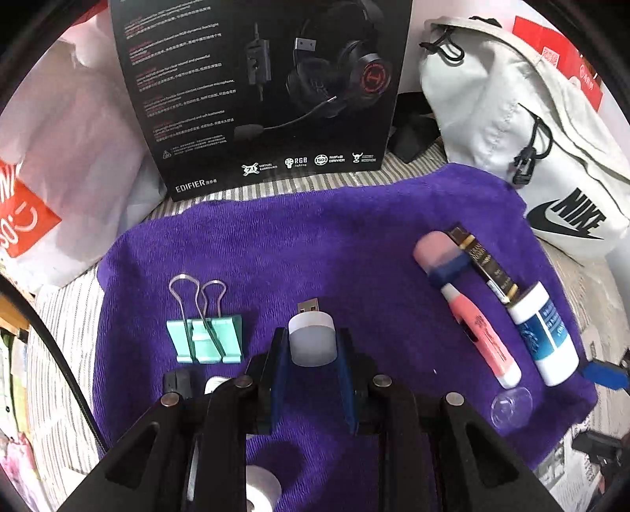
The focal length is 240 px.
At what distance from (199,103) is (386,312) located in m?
0.19

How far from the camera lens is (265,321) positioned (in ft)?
0.46

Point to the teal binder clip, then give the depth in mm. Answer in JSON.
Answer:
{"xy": [205, 340], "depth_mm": 119}

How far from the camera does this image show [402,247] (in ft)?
0.54

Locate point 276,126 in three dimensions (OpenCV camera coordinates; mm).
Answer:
(-27, -115, 163)

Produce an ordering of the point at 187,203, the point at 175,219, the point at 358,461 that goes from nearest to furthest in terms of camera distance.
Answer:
the point at 358,461 < the point at 175,219 < the point at 187,203

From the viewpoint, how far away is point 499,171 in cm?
15.3

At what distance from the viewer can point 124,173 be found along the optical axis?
0.14 metres

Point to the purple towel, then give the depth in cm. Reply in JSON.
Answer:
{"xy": [335, 252], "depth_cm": 16.3}

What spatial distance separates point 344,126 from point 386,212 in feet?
0.28

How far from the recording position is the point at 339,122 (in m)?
0.17

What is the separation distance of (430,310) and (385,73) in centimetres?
18.2

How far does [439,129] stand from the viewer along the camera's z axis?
0.21 m

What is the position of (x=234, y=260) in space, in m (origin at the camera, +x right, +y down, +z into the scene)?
(-0.051, -0.009, 0.155)

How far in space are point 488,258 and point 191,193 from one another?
0.26 m

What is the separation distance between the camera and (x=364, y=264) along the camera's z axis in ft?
0.52

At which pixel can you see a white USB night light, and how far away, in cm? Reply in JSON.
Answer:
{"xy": [311, 338], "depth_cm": 11.1}

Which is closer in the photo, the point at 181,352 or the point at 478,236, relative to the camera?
the point at 181,352

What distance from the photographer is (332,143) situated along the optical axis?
18.8 cm

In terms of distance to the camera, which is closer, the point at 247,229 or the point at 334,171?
the point at 247,229
